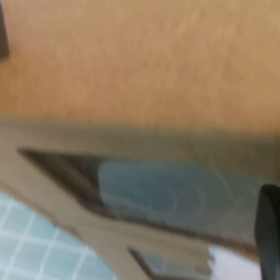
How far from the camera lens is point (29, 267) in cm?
41.9

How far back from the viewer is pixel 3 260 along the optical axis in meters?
0.439

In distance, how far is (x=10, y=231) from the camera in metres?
0.462

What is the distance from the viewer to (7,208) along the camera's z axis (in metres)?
0.486

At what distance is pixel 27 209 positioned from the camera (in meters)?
0.471

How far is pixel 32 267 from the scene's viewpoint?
417 mm

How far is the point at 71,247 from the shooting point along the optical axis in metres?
0.412
